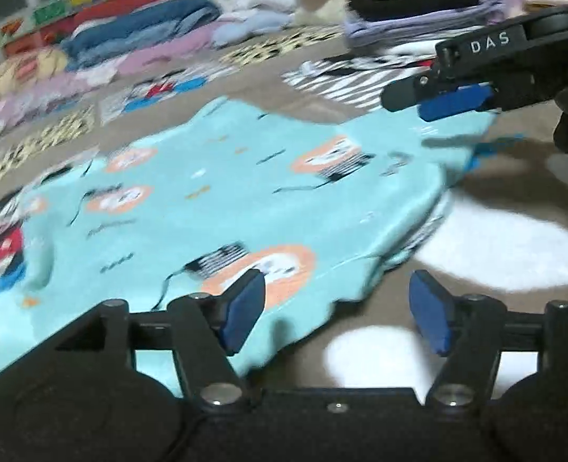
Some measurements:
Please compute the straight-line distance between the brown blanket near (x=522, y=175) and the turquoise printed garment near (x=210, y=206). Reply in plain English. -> The brown blanket near (x=522, y=175) and the turquoise printed garment near (x=210, y=206) are 23.2 cm apart.
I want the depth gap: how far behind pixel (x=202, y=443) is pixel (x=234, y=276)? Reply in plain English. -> The difference in camera distance, pixel (x=234, y=276) minus pixel (x=202, y=443), is 16.9 cm.
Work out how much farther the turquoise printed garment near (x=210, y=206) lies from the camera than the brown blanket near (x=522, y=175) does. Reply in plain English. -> The depth offset of the turquoise printed garment near (x=210, y=206) relative to the brown blanket near (x=522, y=175) is 5.2 cm.
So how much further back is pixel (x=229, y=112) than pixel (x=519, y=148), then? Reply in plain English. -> Pixel (x=229, y=112) sits deeper in the scene than pixel (x=519, y=148), by 18.0 cm.
